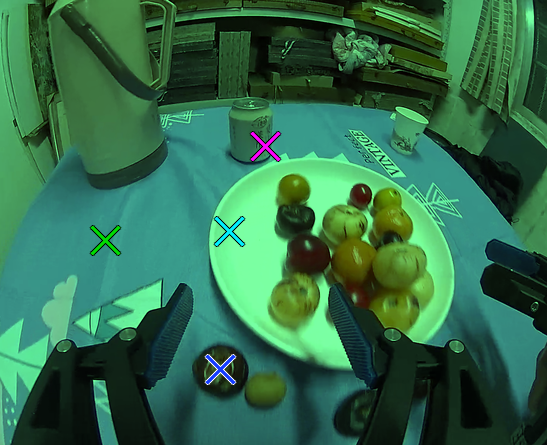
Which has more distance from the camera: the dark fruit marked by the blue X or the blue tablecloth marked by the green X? The blue tablecloth
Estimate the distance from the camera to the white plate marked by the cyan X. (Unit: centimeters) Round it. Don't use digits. Twenty-three centimetres
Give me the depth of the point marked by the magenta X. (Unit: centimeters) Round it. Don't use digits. Thirty-five centimetres
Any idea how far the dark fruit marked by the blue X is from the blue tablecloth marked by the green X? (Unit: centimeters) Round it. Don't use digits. Twenty-one centimetres
